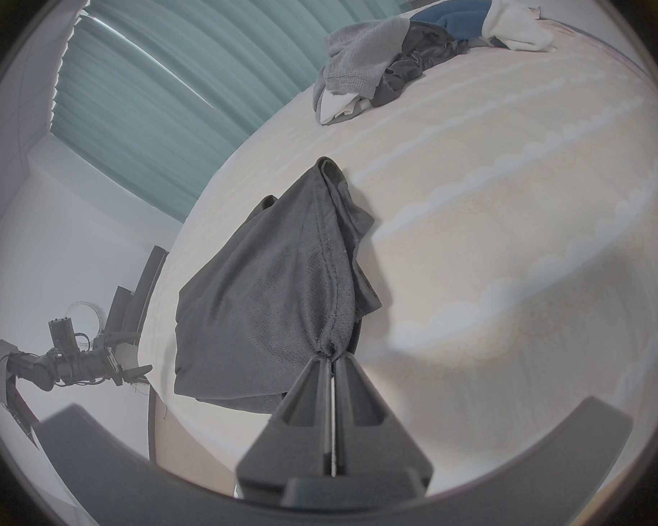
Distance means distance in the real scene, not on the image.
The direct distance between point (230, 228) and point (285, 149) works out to 20 centimetres.
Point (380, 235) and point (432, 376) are 9 centimetres apart.
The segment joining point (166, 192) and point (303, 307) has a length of 260 centimetres.
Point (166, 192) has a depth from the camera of 166 centimetres.
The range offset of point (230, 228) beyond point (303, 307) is 22 centimetres.
